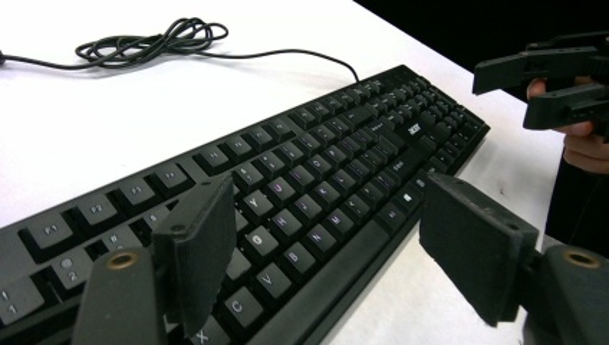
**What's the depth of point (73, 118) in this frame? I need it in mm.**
Approximately 204 millimeters.

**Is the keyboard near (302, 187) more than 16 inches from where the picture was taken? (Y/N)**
N.

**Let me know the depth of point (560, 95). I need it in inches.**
Approximately 7.4 inches.

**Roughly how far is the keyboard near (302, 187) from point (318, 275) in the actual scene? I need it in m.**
Approximately 0.056 meters.

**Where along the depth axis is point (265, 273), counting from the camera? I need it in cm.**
Approximately 15.2 centimeters.

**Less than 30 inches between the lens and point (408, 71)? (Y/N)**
Y.

